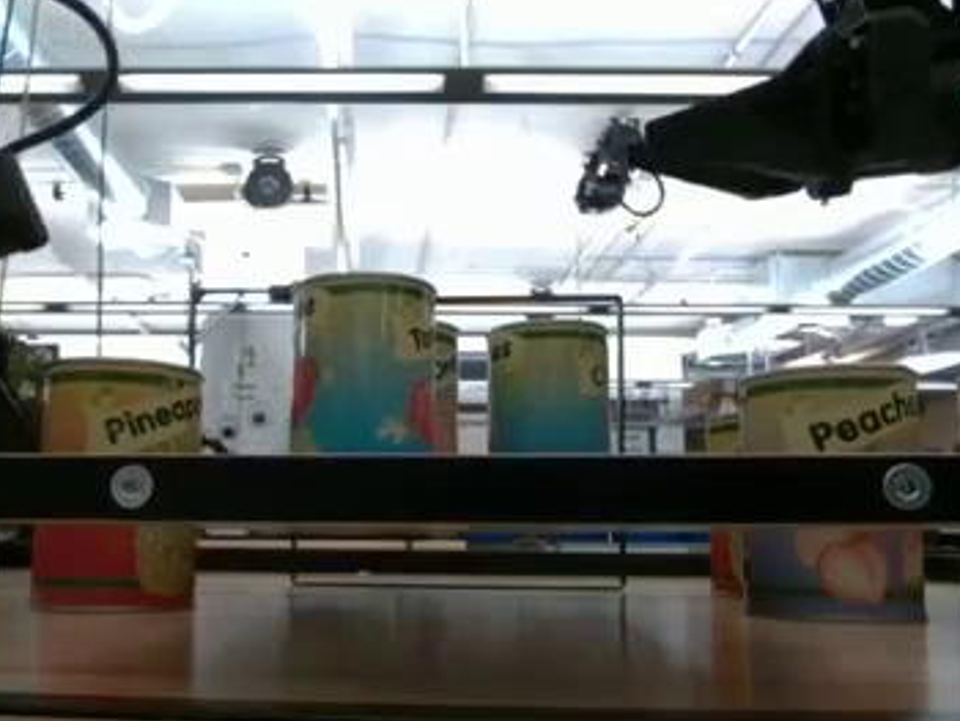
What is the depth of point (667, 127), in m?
0.397
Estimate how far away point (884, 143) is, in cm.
33.7
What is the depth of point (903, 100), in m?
0.333
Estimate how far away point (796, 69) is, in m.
0.370
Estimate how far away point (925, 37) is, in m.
0.328
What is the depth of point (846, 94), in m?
0.357
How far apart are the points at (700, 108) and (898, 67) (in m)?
0.078
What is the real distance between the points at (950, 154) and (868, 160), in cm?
9.7
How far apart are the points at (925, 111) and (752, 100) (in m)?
0.068
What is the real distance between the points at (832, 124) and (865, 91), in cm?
2.4
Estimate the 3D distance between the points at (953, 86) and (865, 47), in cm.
8.7
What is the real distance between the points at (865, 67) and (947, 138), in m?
0.093
